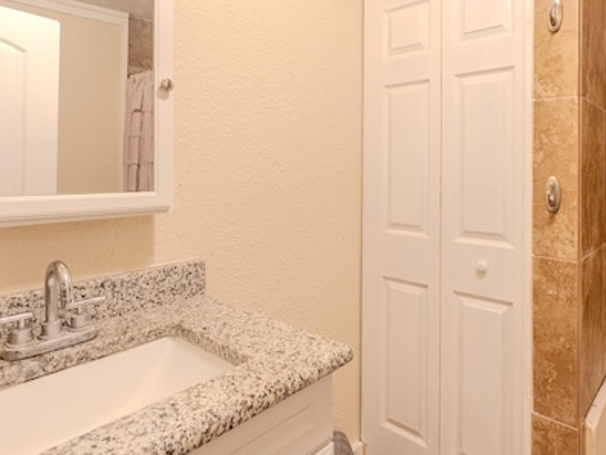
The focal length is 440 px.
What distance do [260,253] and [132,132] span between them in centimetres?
58

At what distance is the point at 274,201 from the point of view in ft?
5.11

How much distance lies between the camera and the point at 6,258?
1.06 m

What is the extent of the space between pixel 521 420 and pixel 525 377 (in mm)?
151

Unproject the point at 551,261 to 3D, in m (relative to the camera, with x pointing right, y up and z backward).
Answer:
(0.74, -0.10, -1.24)

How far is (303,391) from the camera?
86 cm

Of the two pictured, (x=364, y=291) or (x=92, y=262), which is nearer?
(x=92, y=262)

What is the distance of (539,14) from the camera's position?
1209 mm

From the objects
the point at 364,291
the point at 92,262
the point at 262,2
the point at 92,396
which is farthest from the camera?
the point at 364,291

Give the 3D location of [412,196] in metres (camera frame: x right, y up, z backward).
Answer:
(0.43, 0.12, -1.70)

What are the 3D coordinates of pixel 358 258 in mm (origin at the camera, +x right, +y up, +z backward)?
(249, -129, -1904)

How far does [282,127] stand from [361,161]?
1.49 feet

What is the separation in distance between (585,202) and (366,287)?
940 mm

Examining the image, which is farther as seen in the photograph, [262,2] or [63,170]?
[262,2]

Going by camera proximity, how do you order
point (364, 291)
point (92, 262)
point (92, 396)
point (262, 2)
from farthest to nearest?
point (364, 291), point (262, 2), point (92, 262), point (92, 396)

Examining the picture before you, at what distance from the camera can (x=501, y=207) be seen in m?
1.42

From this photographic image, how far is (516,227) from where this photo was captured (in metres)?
1.38

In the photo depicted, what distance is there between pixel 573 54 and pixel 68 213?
1.35 meters

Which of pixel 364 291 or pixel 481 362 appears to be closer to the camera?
pixel 481 362

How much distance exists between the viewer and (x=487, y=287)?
1.48 metres

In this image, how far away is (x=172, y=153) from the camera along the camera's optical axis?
1.20 m

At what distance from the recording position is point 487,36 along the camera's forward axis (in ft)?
4.64

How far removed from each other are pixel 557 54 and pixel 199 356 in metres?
1.25
